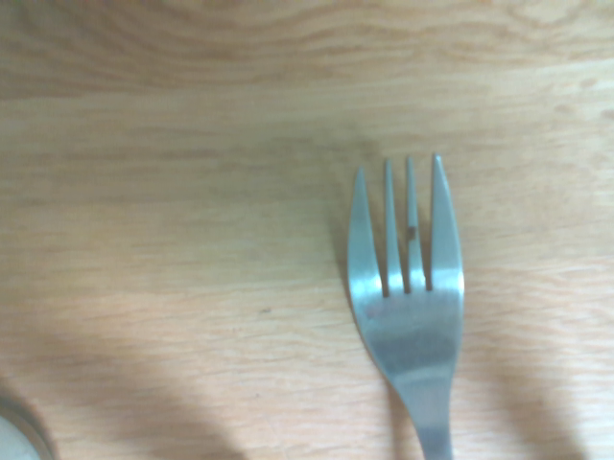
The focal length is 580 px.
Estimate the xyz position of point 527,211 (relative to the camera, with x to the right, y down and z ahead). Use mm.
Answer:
(55, -3, 148)

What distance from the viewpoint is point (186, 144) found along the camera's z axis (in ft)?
0.480

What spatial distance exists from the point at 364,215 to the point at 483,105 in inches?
1.61

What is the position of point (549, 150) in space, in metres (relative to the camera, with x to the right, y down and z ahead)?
(0.061, -0.019, 0.148)

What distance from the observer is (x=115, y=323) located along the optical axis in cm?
14.6

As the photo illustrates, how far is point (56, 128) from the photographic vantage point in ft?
0.478

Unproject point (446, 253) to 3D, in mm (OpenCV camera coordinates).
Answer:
(34, 7, 144)

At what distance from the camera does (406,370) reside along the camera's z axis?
14.2 cm

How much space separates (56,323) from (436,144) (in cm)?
10.5

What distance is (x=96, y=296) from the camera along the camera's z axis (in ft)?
0.480

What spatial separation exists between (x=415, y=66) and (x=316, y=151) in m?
0.033

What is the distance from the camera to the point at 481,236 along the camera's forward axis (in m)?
0.148

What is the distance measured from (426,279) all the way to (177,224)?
2.51 inches

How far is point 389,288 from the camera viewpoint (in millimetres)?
143

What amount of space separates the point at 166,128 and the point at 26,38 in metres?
0.041

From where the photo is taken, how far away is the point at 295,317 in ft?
0.482

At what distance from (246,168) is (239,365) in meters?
0.050

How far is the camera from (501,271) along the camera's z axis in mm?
148
